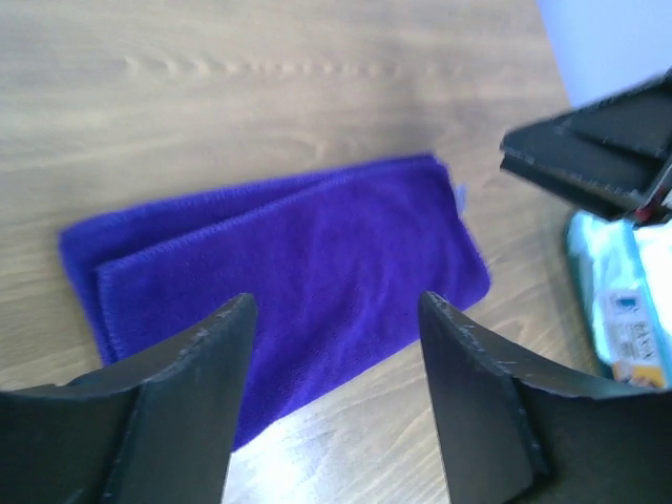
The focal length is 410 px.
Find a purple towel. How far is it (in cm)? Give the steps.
Position in the image: (337, 251)
Edge pixels: (242, 185), (325, 392)
Span in the image = sqrt((325 - 242)^2 + (392 - 185)^2) = 223 px
Real span: about 15.1 cm
Depth = focal length * real span / span in the image = 410 * 15.1 / 223 = 27.8 cm
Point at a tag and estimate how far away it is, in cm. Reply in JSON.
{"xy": [633, 343], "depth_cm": 43.2}
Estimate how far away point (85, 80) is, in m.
0.240
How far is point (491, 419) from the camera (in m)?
0.079
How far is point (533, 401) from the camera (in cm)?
6.2
